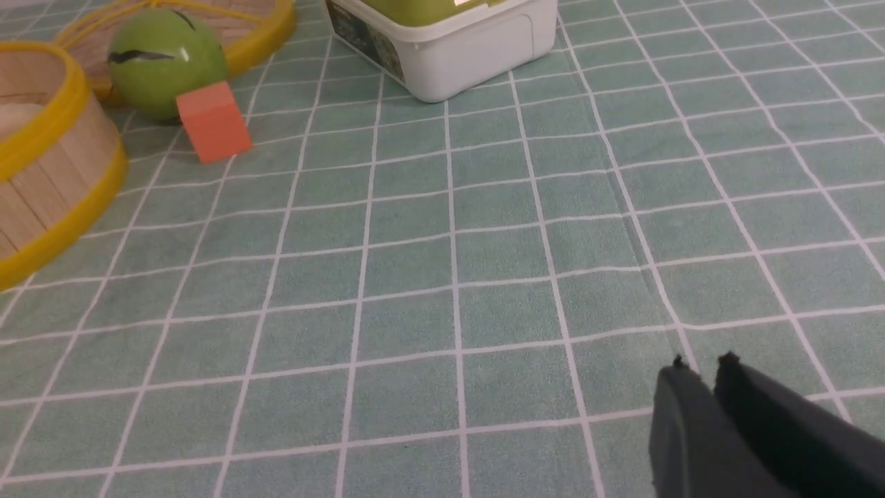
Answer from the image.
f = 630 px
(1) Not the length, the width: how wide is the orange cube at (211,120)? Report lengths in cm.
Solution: about 3.7 centimeters
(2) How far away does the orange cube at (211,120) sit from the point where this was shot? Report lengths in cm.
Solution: about 40.9 centimeters
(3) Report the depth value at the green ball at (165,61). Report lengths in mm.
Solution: about 426 millimeters
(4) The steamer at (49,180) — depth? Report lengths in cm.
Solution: about 36.3 centimeters
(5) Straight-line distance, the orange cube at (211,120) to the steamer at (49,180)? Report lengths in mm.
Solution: about 99 millimeters
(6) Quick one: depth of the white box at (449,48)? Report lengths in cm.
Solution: about 41.6 centimeters
